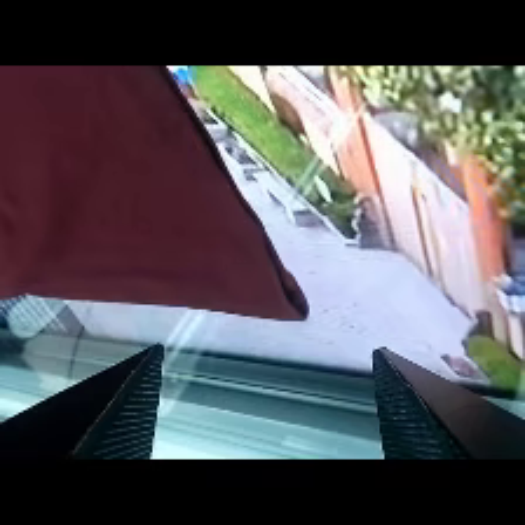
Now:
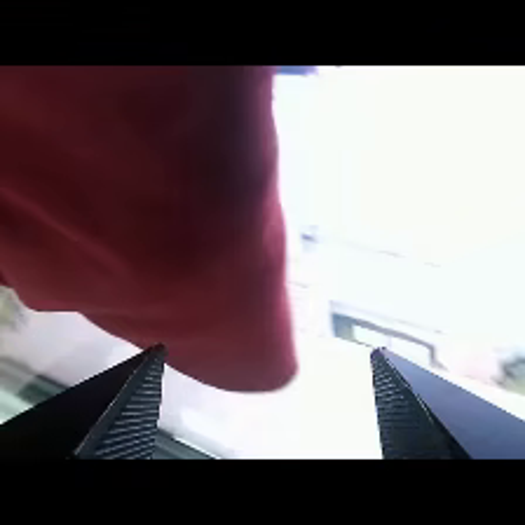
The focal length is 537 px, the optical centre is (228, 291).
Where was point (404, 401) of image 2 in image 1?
on the gripper
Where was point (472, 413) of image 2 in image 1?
on the gripper
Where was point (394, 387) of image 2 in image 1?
on the gripper
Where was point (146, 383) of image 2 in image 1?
on the gripper
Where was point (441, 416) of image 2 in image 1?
on the gripper
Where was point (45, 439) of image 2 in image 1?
on the gripper
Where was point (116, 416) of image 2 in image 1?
on the gripper
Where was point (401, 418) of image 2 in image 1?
on the gripper
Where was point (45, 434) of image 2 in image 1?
on the gripper
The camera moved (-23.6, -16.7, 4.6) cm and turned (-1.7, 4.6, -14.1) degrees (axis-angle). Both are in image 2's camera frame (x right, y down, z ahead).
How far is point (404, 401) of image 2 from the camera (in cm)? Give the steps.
In image 1: it moves with the camera, so can't triangulate
Depth by eye ≈ 15.3 cm
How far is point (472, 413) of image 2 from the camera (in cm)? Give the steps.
In image 1: it moves with the camera, so can't triangulate
Depth by eye ≈ 12.3 cm
